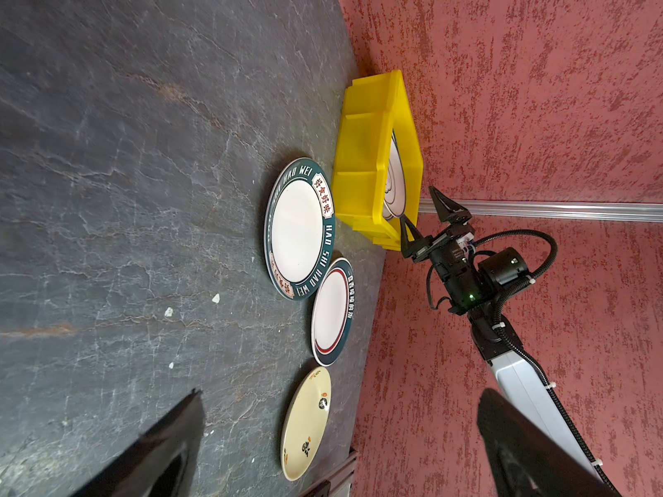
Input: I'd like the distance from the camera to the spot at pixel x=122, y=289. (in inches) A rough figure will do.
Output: 8 in.
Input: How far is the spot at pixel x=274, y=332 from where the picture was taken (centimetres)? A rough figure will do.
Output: 37 cm.
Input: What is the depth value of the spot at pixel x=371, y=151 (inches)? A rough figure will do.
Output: 18 in.
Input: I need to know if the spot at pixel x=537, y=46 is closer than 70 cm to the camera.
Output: Yes.
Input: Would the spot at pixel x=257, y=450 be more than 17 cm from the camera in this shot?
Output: Yes.
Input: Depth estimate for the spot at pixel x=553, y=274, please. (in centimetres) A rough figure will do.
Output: 76 cm.
